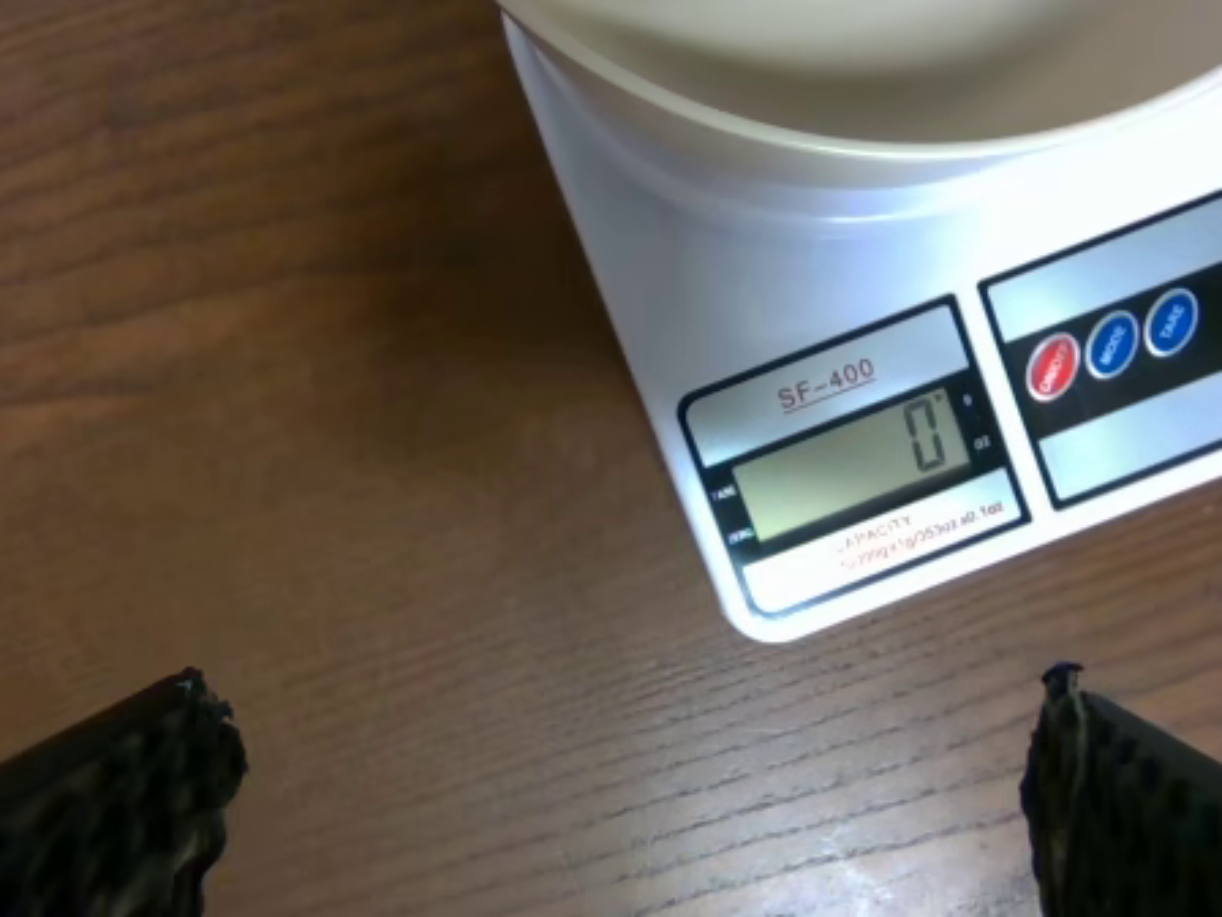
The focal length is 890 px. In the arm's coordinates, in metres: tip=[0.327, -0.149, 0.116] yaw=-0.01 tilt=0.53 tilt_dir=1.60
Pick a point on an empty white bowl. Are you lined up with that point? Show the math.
Empty white bowl: pixel (904, 17)
Where the gripper would land: (643, 604)
Gap right in the image ≈ 0.055 m
Gap up in the image ≈ 0.130 m
Image right, in the arm's axes = (cos(yaw), sin(yaw)) = (cos(-0.01), sin(-0.01)) = (1.000, -0.010)
Image up, in the arm's axes = (-sin(yaw), cos(yaw)) = (0.010, 1.000)
Move = gap right × image right + gap up × image up = 0.055 × (1.000, -0.010) + 0.130 × (0.010, 1.000) = (0.056, 0.129) m
Target = tip + move = (0.327, -0.149) + (0.056, 0.129) = (0.383, -0.020) m
Distance to move = √(0.056² + 0.129²) = 0.141 m
Lined up (within 0.02 m)? 0.141 ≥ 0.02, so no
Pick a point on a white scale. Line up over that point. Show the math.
White scale: pixel (632, 197)
Where the gripper would land: (643, 604)
Gap right in the image ≈ -0.004 m
Gap up in the image ≈ 0.094 m
Image right, in the arm's axes = (cos(yaw), sin(yaw)) = (cos(-0.01), sin(-0.01)) = (1.000, -0.010)
Image up, in the arm's axes = (-sin(yaw), cos(yaw)) = (0.010, 1.000)
Move = gap right × image right + gap up × image up = -0.004 × (1.000, -0.010) + 0.094 × (0.010, 1.000) = (-0.003, 0.094) m
Target = tip + move = (0.327, -0.149) + (-0.003, 0.094) = (0.324, -0.055) m
Distance to move = √((-0.003)² + 0.094²) = 0.094 m
Lined up to begin with (within 0.02 m)? 0.094 ≥ 0.02, so no
